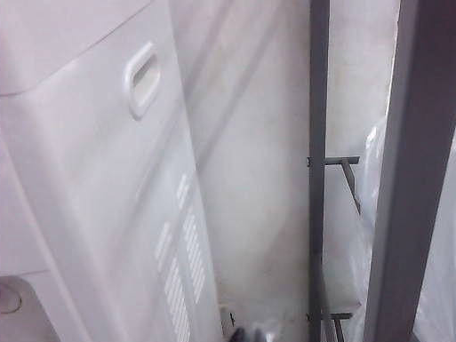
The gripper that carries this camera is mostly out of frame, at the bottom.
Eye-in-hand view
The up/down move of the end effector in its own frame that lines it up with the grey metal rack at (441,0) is 0.065 m up.
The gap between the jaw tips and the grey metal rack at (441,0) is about 0.100 m.
